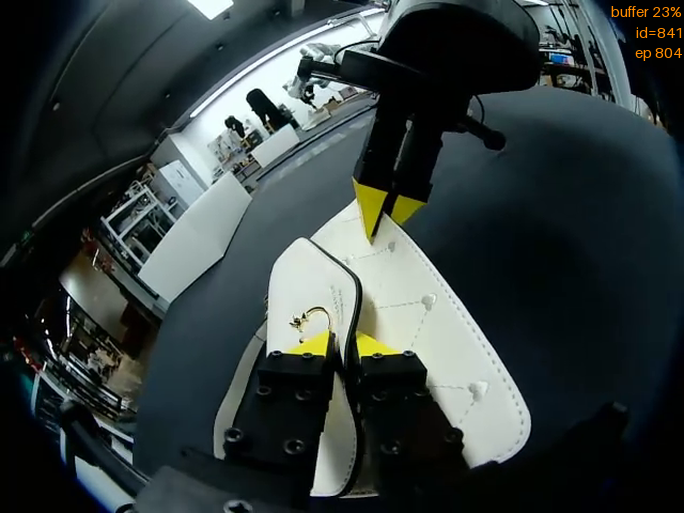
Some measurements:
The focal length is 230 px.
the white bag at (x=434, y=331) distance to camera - 9.3 centimetres
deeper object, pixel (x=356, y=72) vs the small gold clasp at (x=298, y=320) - The small gold clasp at (x=298, y=320)
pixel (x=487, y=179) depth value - 21.0 centimetres
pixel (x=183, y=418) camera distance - 19.2 centimetres
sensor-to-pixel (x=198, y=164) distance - 476.0 centimetres
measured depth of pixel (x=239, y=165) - 484.2 centimetres
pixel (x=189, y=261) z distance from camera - 49.4 centimetres
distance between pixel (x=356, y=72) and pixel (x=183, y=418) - 41.5 centimetres
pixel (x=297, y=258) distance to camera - 19.7 centimetres
